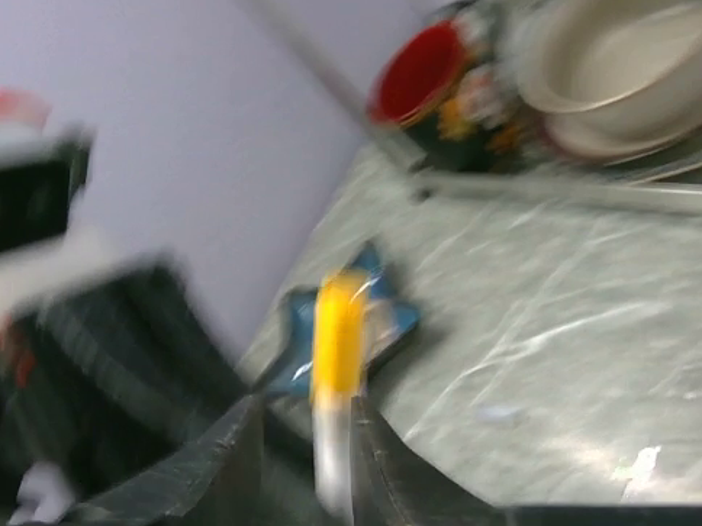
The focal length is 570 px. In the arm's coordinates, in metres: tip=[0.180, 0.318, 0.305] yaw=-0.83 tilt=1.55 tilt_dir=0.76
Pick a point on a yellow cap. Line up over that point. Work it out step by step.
Yellow cap: at (344, 294)
Spot straight below the gripper: (334, 429)
Gap right in the picture ≈ 0.025 m
Gap up in the picture ≈ 0.020 m
Picture right, in the arm's axes = (cos(yaw), sin(yaw)) = (cos(-0.83), sin(-0.83)) = (0.675, -0.738)
Picture up, in the arm's axes = (-sin(yaw), cos(yaw)) = (0.738, 0.675)
Move = gap right · picture right + gap up · picture up = 0.025 · (0.675, -0.738) + 0.020 · (0.738, 0.675) = (0.032, -0.005) m
New position = tip + move = (0.180, 0.318) + (0.032, -0.005) = (0.212, 0.313) m
Length of the move = √(0.032² + (-0.005)²) = 0.032 m
Lined up already (within 0.02 m)? 0.032 ≥ 0.02, so no
